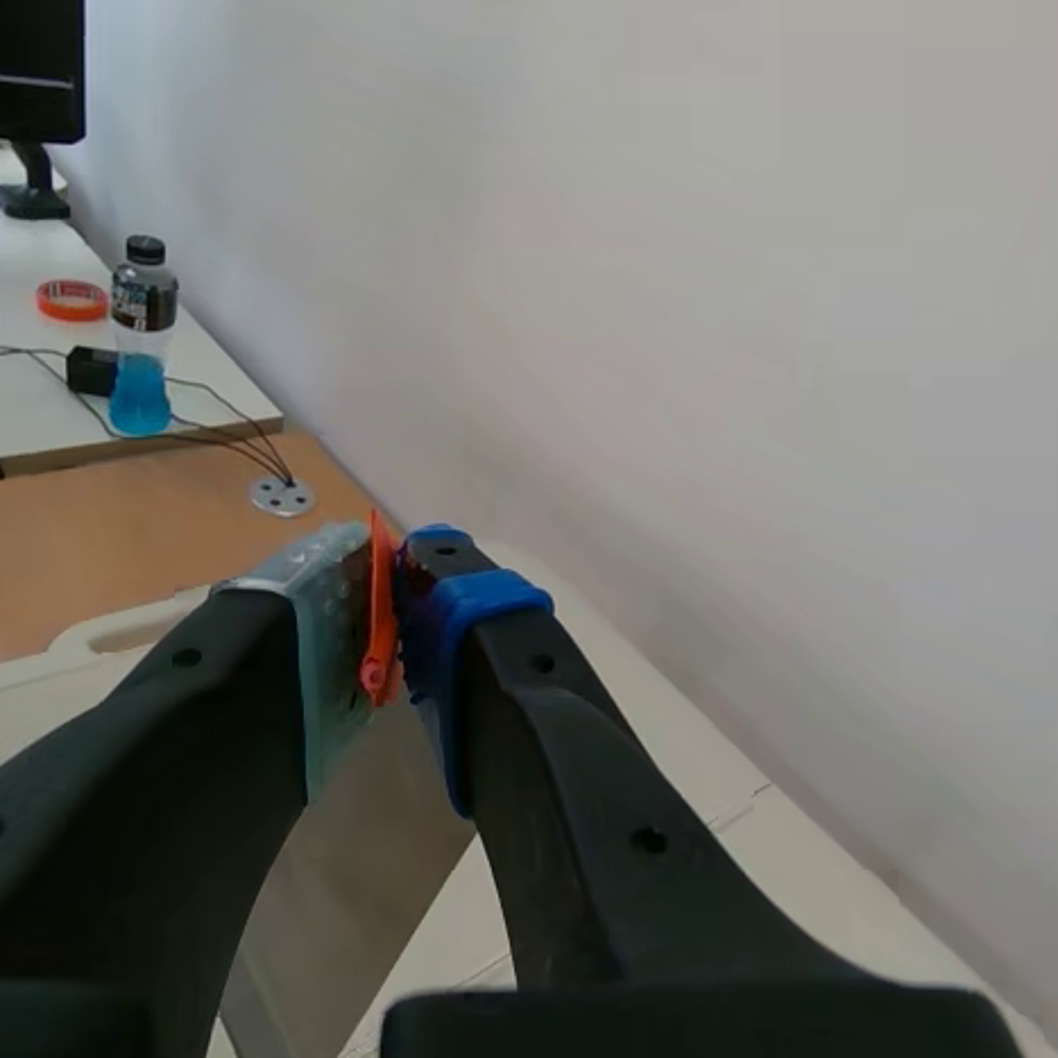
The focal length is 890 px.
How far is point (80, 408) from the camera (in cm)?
103.1
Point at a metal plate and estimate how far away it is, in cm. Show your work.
Location: (286, 499)
Endpoints: (249, 494), (315, 500)
Span in pixels = √((315 − 249)² + (500 − 494)²) = 66 px
Real span ≈ 7.4 cm
Distance from the camera = focal length × real span / span in pixels = 890 × 7.4 / 66 = 99.8 cm
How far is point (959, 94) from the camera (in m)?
0.504
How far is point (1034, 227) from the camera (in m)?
0.492
